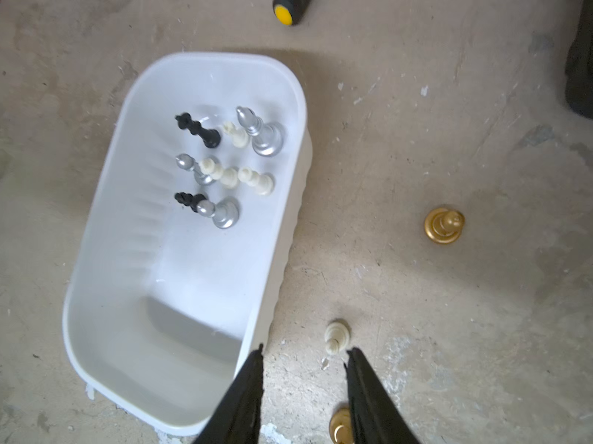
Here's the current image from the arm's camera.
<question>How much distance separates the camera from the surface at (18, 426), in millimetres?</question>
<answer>About 295 mm.</answer>
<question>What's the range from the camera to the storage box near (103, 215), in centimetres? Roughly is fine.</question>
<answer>About 21 cm.</answer>
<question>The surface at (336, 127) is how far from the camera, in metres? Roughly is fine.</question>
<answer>About 0.22 m.</answer>
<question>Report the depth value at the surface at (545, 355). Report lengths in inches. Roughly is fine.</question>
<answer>About 6 in.</answer>
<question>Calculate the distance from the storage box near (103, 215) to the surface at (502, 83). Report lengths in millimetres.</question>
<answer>About 335 mm.</answer>
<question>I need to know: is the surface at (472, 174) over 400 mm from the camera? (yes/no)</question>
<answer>No.</answer>
